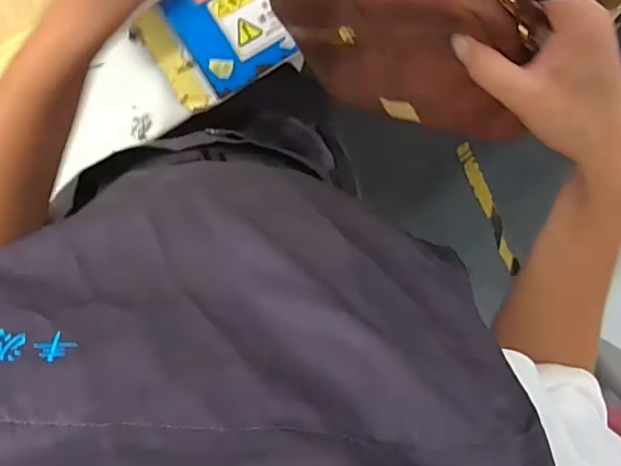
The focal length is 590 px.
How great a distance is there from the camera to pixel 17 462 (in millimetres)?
168

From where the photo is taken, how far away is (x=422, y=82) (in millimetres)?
379

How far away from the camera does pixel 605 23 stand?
285 mm

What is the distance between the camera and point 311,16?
382 mm

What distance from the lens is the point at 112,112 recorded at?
1.662 feet

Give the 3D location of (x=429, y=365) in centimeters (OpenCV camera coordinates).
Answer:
(5.2, 5.6, 24.3)

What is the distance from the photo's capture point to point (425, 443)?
21.5 centimetres

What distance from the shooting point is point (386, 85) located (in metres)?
0.40

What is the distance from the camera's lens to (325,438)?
0.647 feet

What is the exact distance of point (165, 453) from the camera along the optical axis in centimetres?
18.1

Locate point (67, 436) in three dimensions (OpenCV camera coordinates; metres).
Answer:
(-0.079, 0.073, 0.181)
